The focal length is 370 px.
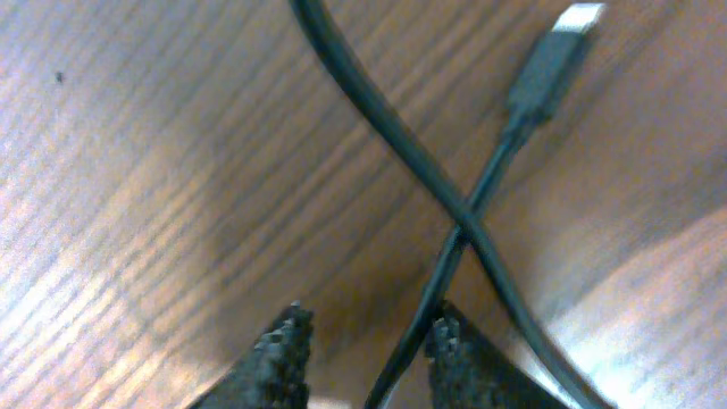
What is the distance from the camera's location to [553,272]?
92mm

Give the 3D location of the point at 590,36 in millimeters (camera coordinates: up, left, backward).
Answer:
(41, -57, -90)

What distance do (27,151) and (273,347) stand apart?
0.380 feet

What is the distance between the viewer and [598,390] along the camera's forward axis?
9.0 cm

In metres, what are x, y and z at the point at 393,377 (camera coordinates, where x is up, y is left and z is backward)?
(-0.047, -0.009, -0.099)

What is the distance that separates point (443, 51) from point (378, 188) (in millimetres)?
40

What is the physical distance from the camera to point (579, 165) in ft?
0.297

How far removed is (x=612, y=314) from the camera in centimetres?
8.9

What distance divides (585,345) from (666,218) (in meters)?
0.036

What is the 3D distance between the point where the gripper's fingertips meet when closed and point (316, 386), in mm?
23

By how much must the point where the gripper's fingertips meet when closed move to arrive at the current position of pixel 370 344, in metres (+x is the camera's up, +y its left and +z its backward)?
(-0.004, -0.003, -0.006)

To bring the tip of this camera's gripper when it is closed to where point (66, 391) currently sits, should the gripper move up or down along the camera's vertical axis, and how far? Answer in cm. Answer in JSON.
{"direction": "down", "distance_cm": 2.8}

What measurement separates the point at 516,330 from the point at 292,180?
71 millimetres

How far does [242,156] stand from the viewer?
0.108 m

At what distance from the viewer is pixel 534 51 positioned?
0.092 m

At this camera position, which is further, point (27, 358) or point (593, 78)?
point (27, 358)

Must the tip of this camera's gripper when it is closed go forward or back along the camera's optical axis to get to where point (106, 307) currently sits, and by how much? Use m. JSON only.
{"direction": "forward", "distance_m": 0.023}

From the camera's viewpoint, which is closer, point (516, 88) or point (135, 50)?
point (516, 88)

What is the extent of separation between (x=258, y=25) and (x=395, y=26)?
0.132ft

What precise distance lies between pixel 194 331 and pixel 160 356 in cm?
1.5

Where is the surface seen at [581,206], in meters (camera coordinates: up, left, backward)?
(-0.001, -0.055, -0.091)

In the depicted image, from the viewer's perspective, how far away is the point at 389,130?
0.100 metres

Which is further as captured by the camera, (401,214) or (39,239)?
(39,239)

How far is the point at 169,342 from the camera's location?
113 mm

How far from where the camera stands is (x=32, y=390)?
124mm
